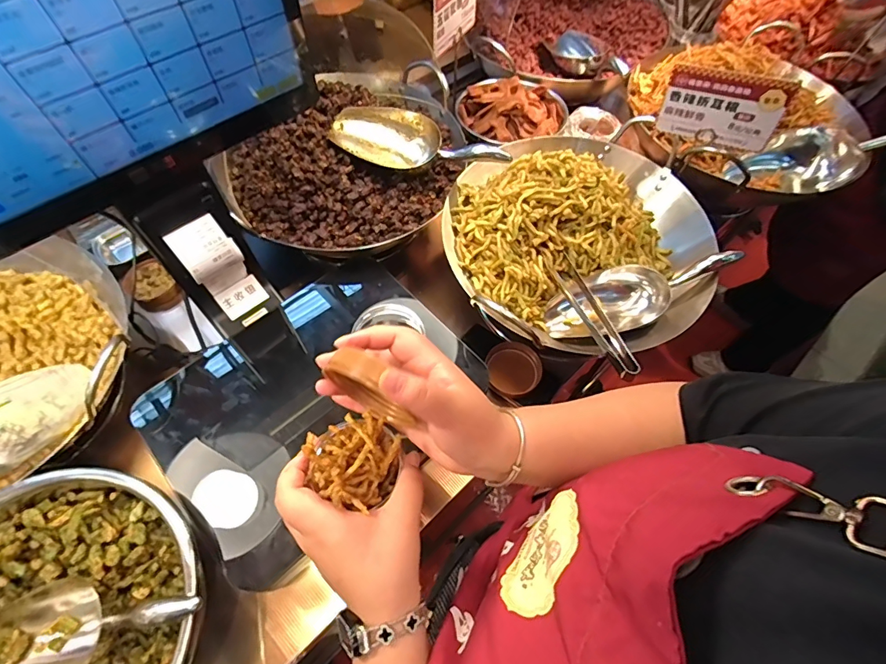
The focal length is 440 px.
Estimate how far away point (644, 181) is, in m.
0.580
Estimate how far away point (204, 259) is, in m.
0.495
